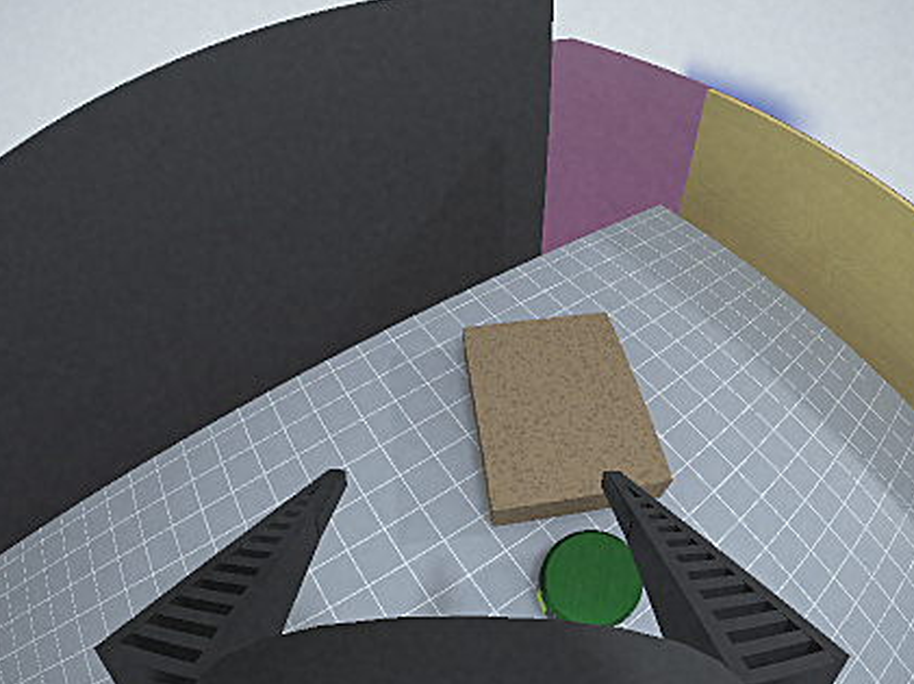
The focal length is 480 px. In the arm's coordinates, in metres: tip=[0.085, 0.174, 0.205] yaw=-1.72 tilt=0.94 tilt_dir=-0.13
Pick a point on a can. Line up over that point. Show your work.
Can: at (589, 580)
Spot straight below the gripper: (483, 625)
Offset right in the picture ≈ 0.084 m
Offset up in the picture ≈ 0.028 m
Picture right, in the arm's axes = (cos(yaw), sin(yaw)) = (cos(-1.72), sin(-1.72)) = (-0.149, -0.989)
Picture up, in the arm's axes = (-sin(yaw), cos(yaw)) = (0.989, -0.149)
Move = offset right * picture right + offset up * picture up = 0.084 * (-0.149, -0.989) + 0.028 * (0.989, -0.149) = (0.015, -0.087) m
Goal = tip + move = (0.085, 0.174) + (0.015, -0.087) = (0.100, 0.087) m
Distance to move = sqrt(0.015^2 + (-0.087)^2) = 0.088 m
Lined up to begin with (within 0.02 m)? 0.088 >= 0.02, so no
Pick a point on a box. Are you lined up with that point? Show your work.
Box: at (556, 415)
Spot straight below the gripper: (483, 625)
Offset right in the picture ≈ 0.069 m
Offset up in the picture ≈ 0.180 m
Picture right, in the arm's axes = (cos(yaw), sin(yaw)) = (cos(-1.72), sin(-1.72)) = (-0.149, -0.989)
Picture up, in the arm's axes = (-sin(yaw), cos(yaw)) = (0.989, -0.149)
Move = offset right * picture right + offset up * picture up = 0.069 * (-0.149, -0.989) + 0.180 * (0.989, -0.149) = (0.168, -0.095) m
Goal = tip + move = (0.085, 0.174) + (0.168, -0.095) = (0.253, 0.079) m
Distance to move = sqrt(0.168^2 + (-0.095)^2) = 0.193 m
Lined up (within 0.02 m)? 0.193 >= 0.02, so no
